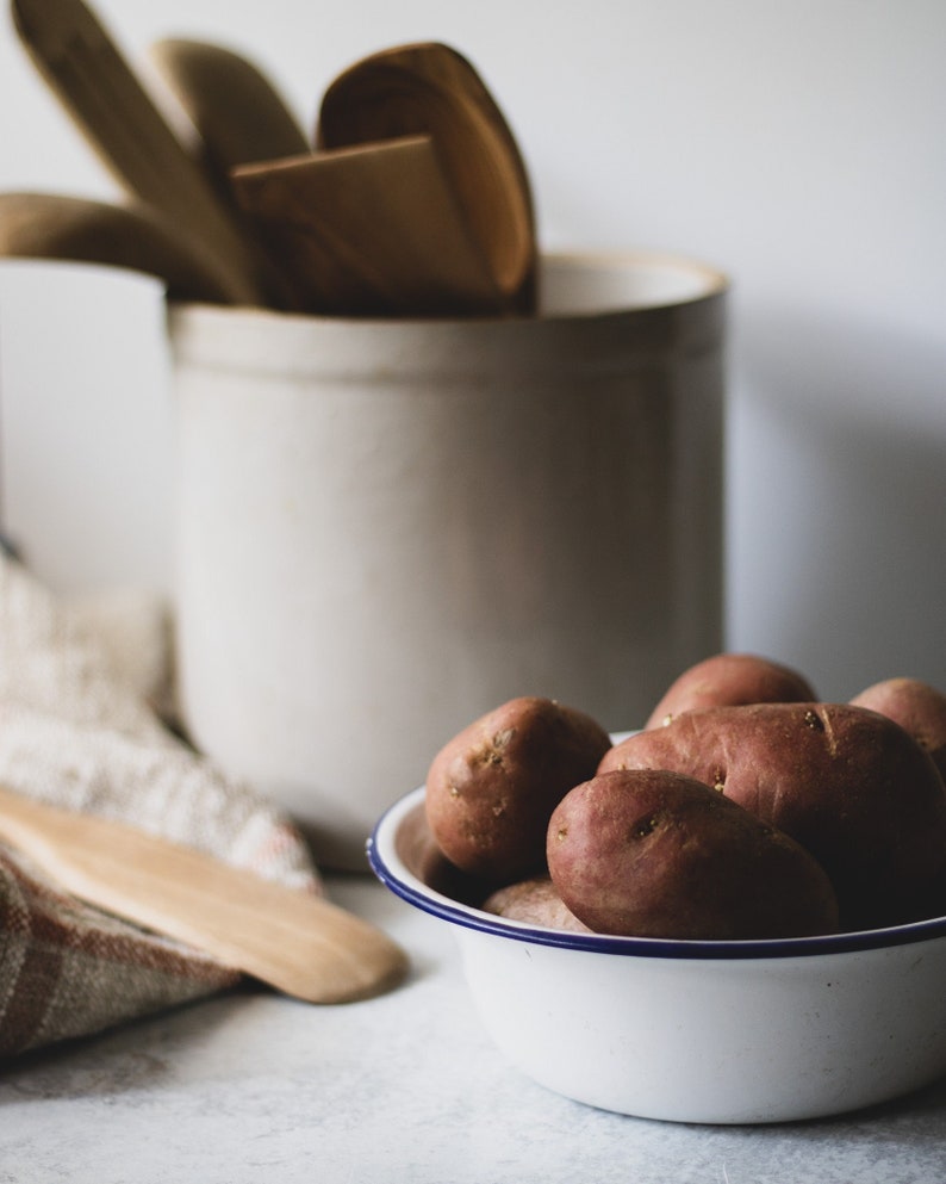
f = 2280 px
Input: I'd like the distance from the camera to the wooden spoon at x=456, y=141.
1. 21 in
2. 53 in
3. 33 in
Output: 3
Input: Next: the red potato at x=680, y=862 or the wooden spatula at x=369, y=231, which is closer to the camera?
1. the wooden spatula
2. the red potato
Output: 2
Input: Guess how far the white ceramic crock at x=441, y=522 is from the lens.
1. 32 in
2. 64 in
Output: 1
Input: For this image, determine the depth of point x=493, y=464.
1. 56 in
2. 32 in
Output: 2
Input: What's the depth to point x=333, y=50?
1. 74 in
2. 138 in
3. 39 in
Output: 3
